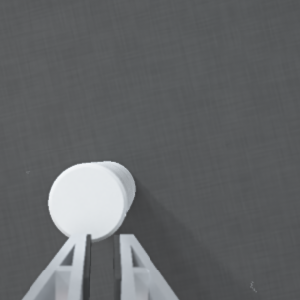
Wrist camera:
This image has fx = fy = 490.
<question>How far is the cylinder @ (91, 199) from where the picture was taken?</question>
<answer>About 145 mm from the camera.</answer>
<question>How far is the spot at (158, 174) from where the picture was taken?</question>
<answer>About 217 mm from the camera.</answer>
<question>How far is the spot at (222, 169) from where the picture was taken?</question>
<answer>About 217 mm from the camera.</answer>
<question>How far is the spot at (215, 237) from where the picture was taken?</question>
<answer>About 216 mm from the camera.</answer>
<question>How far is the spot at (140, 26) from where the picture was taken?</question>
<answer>About 218 mm from the camera.</answer>
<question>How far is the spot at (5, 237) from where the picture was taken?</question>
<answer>About 216 mm from the camera.</answer>
